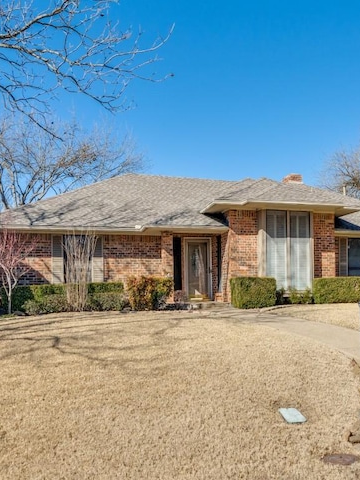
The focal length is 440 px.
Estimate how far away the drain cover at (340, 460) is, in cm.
408.0
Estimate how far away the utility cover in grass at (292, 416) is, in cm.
490.2
